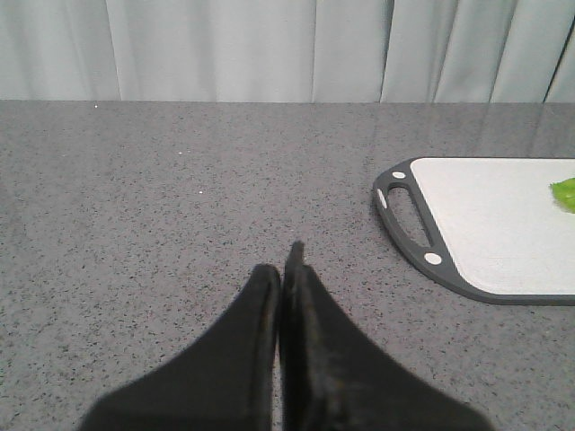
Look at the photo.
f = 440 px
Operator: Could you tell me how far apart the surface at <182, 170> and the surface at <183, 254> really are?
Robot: Roughly 6.2 inches in a straight line.
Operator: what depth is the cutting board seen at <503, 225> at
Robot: Looks like 17.7 inches.
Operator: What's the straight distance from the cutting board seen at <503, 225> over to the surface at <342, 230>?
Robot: Straight line: 6.4 inches.
